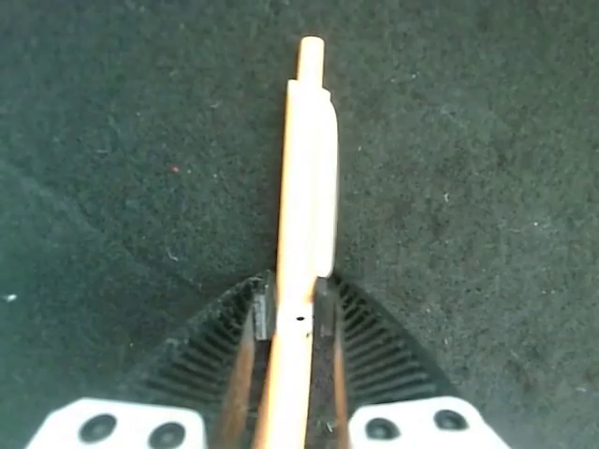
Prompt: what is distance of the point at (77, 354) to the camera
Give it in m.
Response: Approx. 0.154 m.

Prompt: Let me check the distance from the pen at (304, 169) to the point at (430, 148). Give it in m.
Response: Approx. 0.049 m.

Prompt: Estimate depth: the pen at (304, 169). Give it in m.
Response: Approx. 0.139 m.

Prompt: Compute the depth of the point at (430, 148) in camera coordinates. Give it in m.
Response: Approx. 0.154 m.

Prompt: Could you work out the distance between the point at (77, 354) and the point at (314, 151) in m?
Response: Approx. 0.113 m.

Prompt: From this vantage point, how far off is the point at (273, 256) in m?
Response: Approx. 0.155 m.

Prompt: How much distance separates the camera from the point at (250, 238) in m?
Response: Approx. 0.153 m.

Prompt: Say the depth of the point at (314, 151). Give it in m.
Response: Approx. 0.143 m.

